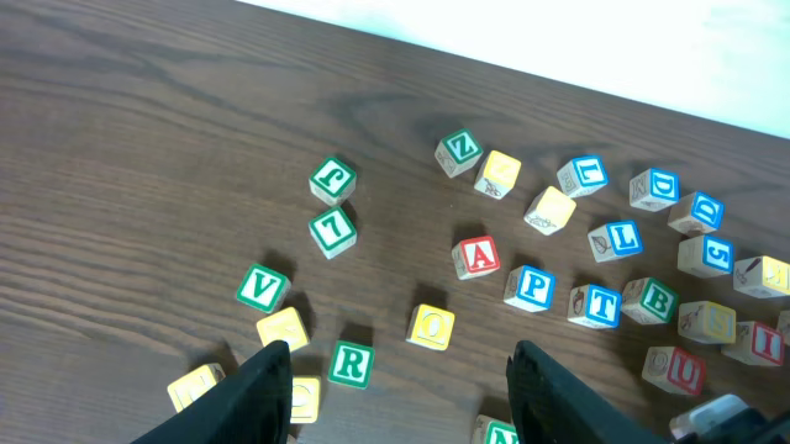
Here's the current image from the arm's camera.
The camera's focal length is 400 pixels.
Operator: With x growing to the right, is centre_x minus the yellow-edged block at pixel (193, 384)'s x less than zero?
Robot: no
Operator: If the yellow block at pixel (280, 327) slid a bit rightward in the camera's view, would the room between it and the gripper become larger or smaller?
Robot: smaller
